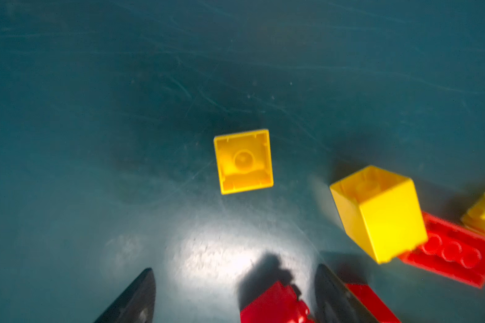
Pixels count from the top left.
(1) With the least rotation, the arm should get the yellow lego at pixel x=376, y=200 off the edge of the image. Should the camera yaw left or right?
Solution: left
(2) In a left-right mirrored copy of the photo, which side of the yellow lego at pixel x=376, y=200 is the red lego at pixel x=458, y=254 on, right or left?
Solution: left
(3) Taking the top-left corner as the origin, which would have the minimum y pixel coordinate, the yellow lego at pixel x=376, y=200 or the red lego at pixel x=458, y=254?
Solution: the yellow lego
